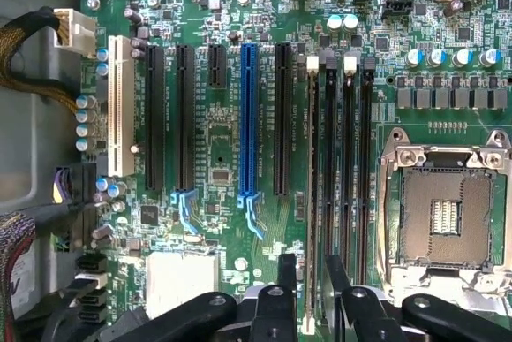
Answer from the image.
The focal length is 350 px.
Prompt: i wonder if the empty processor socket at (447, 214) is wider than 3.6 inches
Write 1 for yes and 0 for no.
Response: 0

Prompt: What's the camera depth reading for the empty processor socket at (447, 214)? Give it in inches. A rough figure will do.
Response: 8 inches

